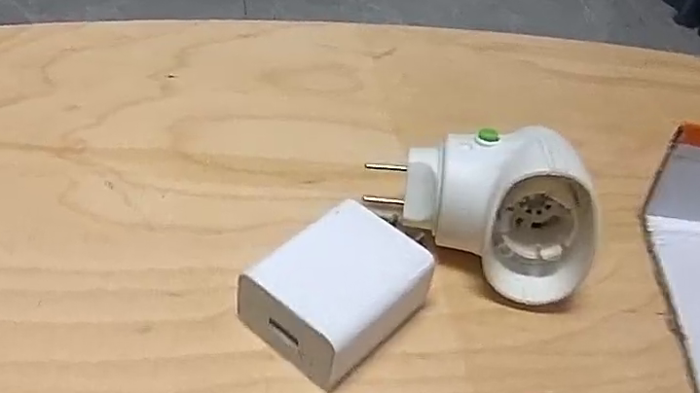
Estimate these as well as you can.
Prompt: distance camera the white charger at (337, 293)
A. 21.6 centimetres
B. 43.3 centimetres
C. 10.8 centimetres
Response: A

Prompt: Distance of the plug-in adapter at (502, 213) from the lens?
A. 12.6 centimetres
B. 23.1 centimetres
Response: B

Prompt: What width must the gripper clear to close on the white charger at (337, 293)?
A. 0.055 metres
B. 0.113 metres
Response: A

